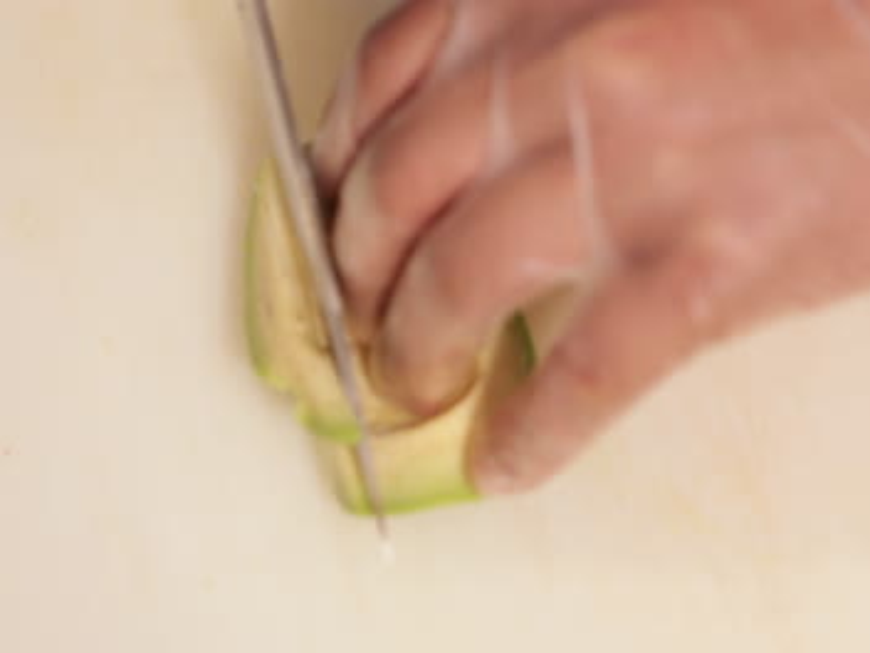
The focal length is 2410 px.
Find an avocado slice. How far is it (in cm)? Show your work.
Pixel: (320, 389)
Edges: (245, 236), (475, 498)
Apparent size = √((475 - 245)² + (498 - 236)²) = 349 px
True size ≈ 7.8 cm
Depth = focal length · true size / apparent size = 2410 · 7.8 / 349 = 53.9 cm
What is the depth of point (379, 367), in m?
0.54
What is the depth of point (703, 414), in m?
0.55
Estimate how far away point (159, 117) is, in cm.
56.8
